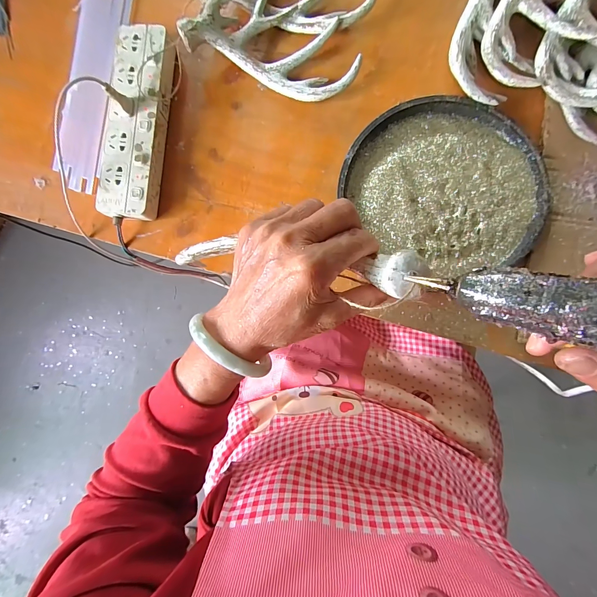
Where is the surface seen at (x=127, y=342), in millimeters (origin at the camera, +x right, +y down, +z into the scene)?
(-598, 153, 1061)

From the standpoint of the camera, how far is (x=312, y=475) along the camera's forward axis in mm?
247

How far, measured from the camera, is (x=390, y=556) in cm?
17.3

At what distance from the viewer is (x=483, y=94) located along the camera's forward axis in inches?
13.81

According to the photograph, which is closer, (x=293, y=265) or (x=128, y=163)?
(x=293, y=265)

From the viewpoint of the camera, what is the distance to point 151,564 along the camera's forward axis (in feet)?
0.638

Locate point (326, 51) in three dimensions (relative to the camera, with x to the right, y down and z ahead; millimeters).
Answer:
(37, -329, 405)

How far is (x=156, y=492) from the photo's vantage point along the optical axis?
0.240 meters

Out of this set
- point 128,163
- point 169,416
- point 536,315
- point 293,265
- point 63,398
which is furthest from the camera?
point 63,398

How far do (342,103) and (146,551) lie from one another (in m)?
0.487

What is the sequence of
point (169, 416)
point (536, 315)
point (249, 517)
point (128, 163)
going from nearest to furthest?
point (536, 315), point (249, 517), point (169, 416), point (128, 163)

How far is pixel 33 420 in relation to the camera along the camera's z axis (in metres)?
1.102

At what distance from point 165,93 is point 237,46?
11.4cm

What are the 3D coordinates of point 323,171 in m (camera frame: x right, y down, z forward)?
(0.033, -0.165, 0.394)

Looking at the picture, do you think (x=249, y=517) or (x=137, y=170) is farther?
(x=137, y=170)

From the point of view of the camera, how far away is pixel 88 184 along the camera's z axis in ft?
1.399

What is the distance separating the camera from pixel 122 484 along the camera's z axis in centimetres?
23.9

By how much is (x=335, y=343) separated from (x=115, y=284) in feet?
3.009

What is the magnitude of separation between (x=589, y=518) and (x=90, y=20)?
5.305 ft

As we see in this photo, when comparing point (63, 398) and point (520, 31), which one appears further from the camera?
point (63, 398)

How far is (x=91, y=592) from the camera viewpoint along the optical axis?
175 millimetres

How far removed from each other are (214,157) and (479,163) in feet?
1.105

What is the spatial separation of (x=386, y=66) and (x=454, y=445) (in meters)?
0.496
